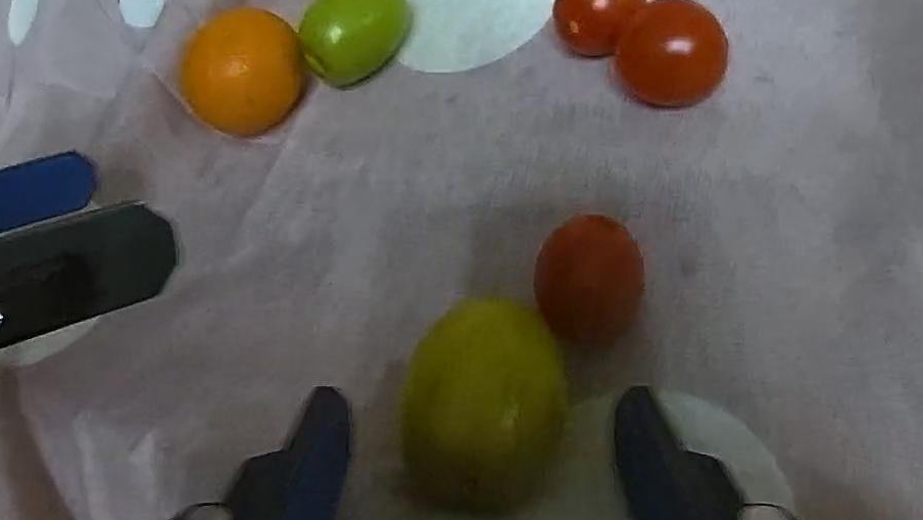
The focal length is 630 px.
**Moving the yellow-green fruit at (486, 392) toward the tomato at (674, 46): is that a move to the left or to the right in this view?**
right

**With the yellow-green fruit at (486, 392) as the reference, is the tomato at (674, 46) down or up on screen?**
up

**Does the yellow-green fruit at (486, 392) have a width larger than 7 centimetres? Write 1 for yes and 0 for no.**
0

